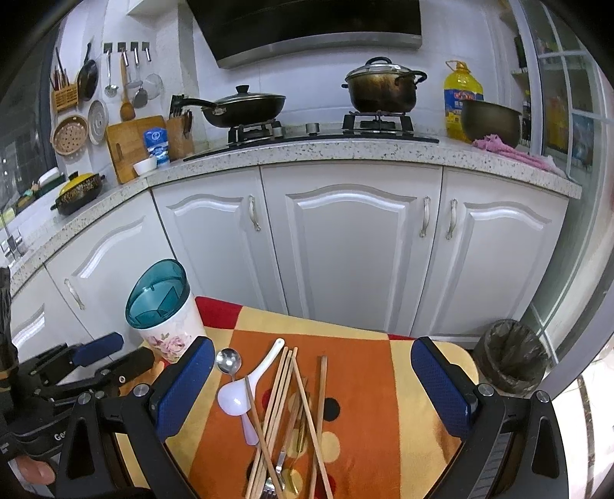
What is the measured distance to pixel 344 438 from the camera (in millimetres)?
233

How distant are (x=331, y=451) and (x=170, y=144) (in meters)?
1.226

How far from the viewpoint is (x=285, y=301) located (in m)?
0.822

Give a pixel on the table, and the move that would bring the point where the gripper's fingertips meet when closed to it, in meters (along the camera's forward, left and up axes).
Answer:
(368, 384), offset (0.163, -0.081, -0.117)

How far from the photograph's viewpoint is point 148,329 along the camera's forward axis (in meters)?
0.263

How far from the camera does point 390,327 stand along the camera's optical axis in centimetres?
77.5

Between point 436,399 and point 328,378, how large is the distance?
0.250 meters

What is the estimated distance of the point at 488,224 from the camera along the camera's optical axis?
0.470 metres

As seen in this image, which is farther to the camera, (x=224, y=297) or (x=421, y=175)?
(x=224, y=297)

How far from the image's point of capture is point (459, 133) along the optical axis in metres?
0.653

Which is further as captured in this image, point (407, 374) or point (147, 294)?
point (147, 294)

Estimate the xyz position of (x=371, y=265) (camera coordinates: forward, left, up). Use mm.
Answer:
(646, -173, 19)

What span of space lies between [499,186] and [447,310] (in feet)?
1.389

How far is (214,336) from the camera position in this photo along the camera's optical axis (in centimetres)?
39.2

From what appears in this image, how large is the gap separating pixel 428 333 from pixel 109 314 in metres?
1.083

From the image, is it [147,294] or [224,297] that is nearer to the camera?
[147,294]

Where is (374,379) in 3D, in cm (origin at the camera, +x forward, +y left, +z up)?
(29.6, -9.1, -14.9)

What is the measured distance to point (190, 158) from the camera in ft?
2.086
